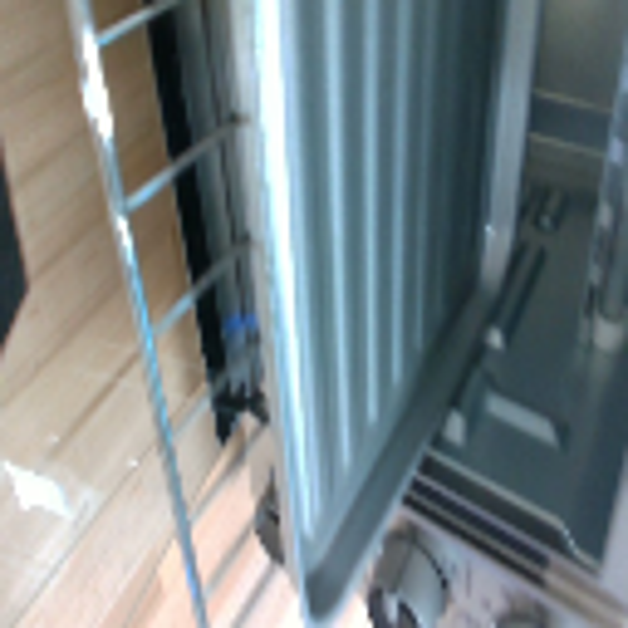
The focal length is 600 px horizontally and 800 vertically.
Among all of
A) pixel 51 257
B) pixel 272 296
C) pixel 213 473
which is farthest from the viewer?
pixel 213 473

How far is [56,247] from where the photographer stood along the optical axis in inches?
8.93

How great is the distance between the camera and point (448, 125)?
0.24 meters

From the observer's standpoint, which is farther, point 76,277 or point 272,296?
point 76,277

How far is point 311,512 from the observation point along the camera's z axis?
210 mm

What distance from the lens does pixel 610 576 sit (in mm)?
233

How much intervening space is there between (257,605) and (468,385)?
214mm

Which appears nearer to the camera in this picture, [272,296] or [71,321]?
[272,296]

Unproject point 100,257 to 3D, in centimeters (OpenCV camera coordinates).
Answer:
(-8.6, -1.7, 24.5)

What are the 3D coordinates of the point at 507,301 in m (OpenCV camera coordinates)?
(0.102, -0.004, 0.323)

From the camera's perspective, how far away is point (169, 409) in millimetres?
298

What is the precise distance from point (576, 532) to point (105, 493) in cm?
19.9

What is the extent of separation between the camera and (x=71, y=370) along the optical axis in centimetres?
24.3

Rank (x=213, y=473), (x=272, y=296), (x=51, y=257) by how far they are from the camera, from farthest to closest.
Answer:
(x=213, y=473)
(x=51, y=257)
(x=272, y=296)

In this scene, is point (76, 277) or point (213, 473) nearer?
point (76, 277)

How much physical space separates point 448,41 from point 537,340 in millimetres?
132

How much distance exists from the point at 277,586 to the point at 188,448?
162 mm

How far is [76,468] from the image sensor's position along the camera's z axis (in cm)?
25.4

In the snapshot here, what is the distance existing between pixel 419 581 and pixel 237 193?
0.495ft

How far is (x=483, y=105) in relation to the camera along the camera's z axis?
0.910 feet

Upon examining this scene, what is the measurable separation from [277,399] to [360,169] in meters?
0.06

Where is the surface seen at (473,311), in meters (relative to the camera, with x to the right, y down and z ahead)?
(0.081, 0.000, 0.310)

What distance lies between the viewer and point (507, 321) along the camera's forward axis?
0.31 meters
